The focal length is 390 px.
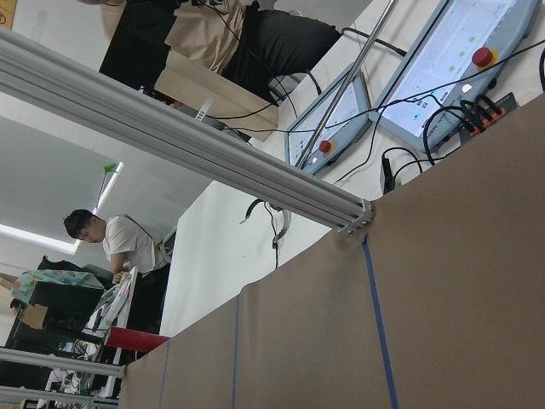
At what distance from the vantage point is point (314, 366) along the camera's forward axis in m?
0.621

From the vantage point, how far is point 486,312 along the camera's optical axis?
42.8 centimetres

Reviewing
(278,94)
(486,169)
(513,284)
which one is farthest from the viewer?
(278,94)

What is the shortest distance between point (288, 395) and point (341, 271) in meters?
0.223

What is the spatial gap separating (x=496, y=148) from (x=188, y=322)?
3.759 feet

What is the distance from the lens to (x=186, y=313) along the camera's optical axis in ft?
4.613

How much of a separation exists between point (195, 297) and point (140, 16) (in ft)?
2.934

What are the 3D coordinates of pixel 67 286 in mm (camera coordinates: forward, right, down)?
(2011, -1052, 427)

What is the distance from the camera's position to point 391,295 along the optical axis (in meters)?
0.543

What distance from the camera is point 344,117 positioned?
927 mm

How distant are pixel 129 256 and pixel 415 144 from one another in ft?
7.587

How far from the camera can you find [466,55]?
2.215 feet

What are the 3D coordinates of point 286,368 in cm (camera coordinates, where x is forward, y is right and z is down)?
(67.7, 2.2, 28.4)

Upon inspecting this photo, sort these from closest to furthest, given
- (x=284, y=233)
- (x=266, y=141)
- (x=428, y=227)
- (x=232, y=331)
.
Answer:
(x=428, y=227) → (x=232, y=331) → (x=284, y=233) → (x=266, y=141)

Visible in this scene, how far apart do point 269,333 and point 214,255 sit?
0.652 m

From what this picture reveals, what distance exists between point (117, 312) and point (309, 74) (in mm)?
1743

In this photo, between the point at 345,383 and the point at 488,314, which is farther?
the point at 345,383

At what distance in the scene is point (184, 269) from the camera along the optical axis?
157.8 cm

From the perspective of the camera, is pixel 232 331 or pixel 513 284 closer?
pixel 513 284

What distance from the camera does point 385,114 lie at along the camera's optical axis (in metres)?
0.801

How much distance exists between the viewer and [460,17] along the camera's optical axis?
0.717 m

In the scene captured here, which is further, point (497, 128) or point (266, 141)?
point (266, 141)

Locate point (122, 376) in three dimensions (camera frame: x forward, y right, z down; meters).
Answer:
(1.401, -0.539, 0.617)
